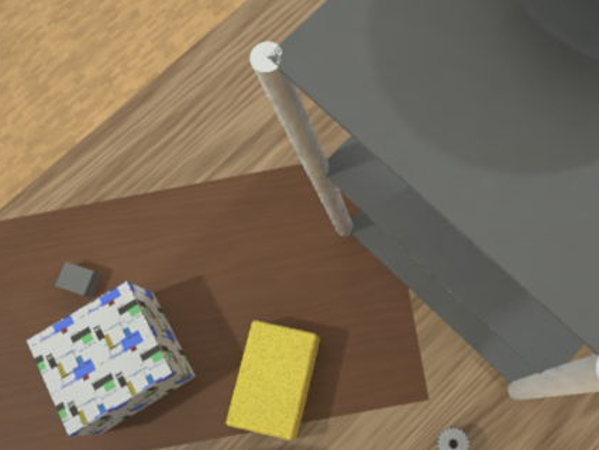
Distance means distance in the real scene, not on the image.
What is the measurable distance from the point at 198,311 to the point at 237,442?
0.512 feet

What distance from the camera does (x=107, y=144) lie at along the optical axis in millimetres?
947

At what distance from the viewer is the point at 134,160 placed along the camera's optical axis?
36.81 inches

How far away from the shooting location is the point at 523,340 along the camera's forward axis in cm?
58.6

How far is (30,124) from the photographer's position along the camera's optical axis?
6.773ft

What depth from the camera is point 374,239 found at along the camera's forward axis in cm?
85.0

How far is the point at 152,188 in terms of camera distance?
3.023 ft

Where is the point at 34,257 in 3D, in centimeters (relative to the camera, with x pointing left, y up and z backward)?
(32.1, -3.9, -92.5)

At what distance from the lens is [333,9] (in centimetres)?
44.8

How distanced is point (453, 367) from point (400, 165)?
450 mm

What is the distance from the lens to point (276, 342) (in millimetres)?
807

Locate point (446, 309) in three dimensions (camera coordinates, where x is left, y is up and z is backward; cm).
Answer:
(-16.7, -9.6, -81.5)

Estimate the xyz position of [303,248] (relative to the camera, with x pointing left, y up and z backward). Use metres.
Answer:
(-0.006, -0.028, -0.869)

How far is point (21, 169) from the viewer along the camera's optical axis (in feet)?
6.672
